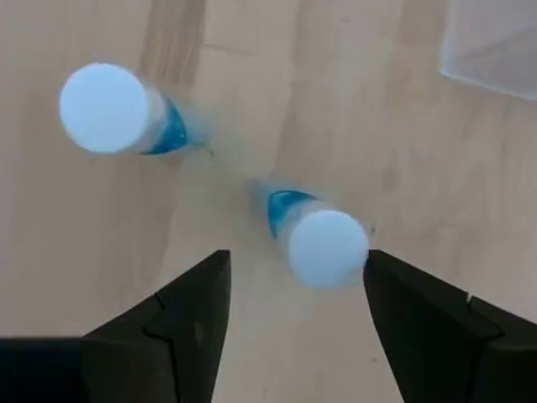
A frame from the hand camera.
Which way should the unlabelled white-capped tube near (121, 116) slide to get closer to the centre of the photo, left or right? right
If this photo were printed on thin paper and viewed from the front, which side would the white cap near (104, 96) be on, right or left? left
